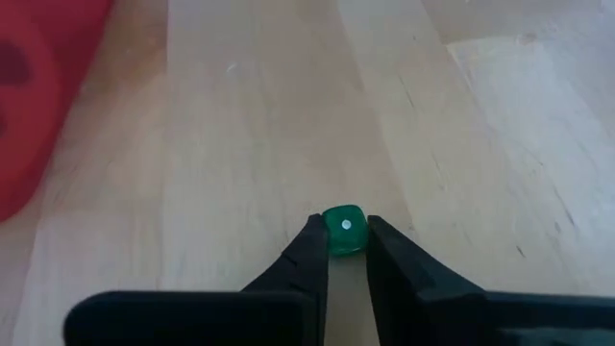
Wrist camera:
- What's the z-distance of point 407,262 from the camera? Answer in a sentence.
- Point 407,262 sits about 7.1 cm away.
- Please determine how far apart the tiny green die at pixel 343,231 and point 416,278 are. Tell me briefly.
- Best guess: 4.5 cm.
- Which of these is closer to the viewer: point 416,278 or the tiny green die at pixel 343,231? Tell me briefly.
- Closer: point 416,278
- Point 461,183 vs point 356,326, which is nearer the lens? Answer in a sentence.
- Point 356,326 is closer.
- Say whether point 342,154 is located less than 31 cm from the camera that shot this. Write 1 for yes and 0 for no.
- 1
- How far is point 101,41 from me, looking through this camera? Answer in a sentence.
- It's about 16.8 cm away.
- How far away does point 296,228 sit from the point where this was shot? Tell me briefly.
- Roughly 12.0 cm from the viewpoint.
